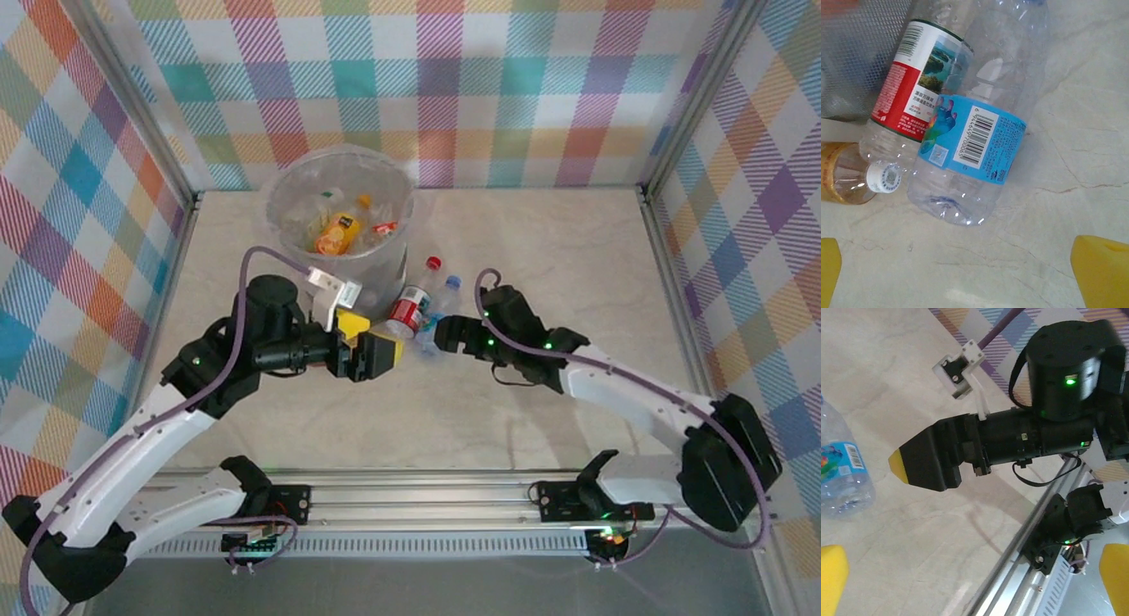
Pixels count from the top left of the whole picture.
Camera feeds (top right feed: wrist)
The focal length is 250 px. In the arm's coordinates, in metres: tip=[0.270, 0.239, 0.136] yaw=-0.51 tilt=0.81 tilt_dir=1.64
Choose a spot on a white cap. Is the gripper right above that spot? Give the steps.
White cap: at (884, 177)
Going straight down, the gripper lands at: (1032, 225)
Error right in the picture ≈ -0.118 m
Error up in the picture ≈ 0.041 m
Picture right, in the arm's axes = (cos(yaw), sin(yaw)) = (cos(-0.51), sin(-0.51)) = (0.873, -0.488)
Picture up, in the arm's axes = (-sin(yaw), cos(yaw)) = (0.488, 0.873)
Move = error right · picture right + error up · picture up = -0.118 · (0.873, -0.488) + 0.041 · (0.488, 0.873) = (-0.083, 0.093) m
Target = tip + move = (0.270, 0.239) + (-0.083, 0.093) = (0.187, 0.332) m
Distance to move = √((-0.083)² + 0.093²) = 0.125 m
Lined up (within 0.02 m)? 0.125 ≥ 0.02, so no
